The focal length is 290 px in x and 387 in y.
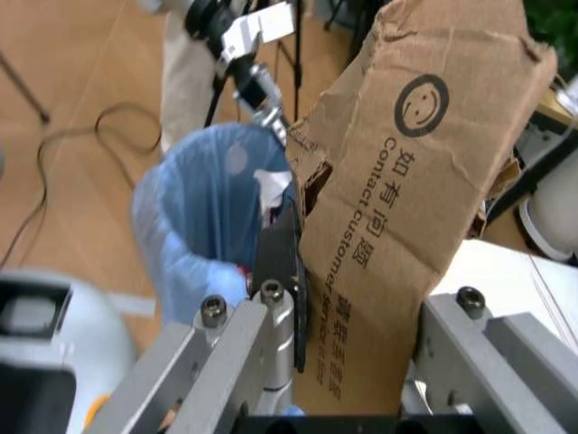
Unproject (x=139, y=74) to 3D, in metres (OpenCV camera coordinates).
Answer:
(-0.736, -0.558, 1.467)

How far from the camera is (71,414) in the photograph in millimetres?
640

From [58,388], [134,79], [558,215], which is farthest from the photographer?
[558,215]

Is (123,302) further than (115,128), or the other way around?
(115,128)

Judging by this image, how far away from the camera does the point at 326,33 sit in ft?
7.702

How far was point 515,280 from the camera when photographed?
535 mm

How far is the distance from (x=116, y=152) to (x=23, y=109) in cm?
36.8

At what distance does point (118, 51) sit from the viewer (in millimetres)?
1487

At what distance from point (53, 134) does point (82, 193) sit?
0.833ft

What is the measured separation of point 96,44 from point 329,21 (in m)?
1.727

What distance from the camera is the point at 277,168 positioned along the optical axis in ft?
1.298

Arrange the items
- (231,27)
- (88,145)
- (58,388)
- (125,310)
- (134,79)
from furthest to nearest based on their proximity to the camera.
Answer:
(134,79)
(88,145)
(125,310)
(58,388)
(231,27)

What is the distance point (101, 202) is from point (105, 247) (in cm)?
15.2

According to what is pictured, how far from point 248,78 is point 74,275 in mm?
969

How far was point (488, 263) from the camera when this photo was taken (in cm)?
53.2

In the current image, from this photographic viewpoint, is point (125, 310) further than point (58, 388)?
Yes

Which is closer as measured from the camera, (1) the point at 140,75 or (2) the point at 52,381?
(2) the point at 52,381

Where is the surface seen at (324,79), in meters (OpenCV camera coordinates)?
(0.275, -0.749, 2.045)

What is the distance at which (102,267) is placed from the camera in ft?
3.376

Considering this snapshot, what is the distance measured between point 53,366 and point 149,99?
3.391ft

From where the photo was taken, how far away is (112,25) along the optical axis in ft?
5.088

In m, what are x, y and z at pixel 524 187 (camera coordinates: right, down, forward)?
(1.189, -0.129, 1.436)

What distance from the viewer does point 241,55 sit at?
33.5cm
